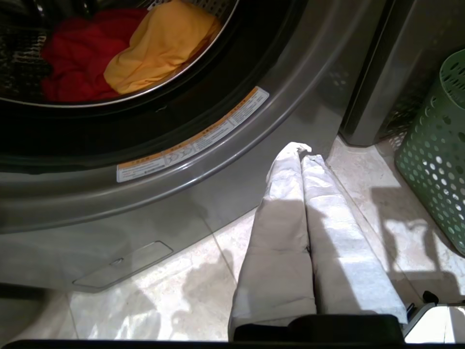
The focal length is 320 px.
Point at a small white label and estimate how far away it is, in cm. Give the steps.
Position in the image: (131, 170)
Edge pixels: (118, 182), (268, 96)
Size in pixels = sqrt((268 - 118)^2 + (182 - 96)^2) = 173 px
Physical size ≈ 23.7 cm
Depth = focal length * physical size / size in pixels = 320 * 23.7 / 173 = 43.8 cm
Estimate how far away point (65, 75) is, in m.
0.467
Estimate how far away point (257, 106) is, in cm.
46.0
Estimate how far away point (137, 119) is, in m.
0.423
